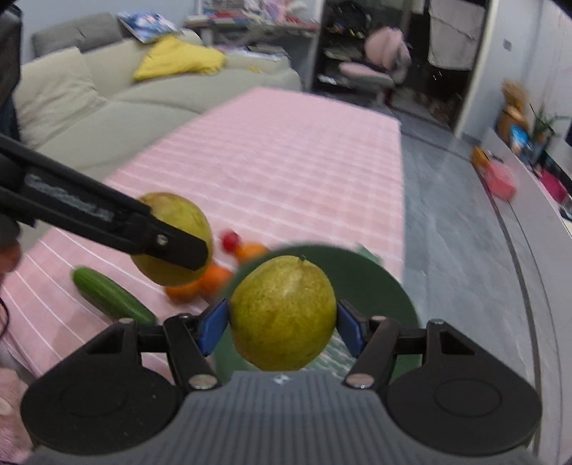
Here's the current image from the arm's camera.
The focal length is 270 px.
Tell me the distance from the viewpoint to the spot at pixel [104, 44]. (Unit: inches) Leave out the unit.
34.5

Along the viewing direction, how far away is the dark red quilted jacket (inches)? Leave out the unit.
Not in frame.

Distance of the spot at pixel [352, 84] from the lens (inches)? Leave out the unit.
94.5

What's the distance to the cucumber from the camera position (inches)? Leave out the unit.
10.5

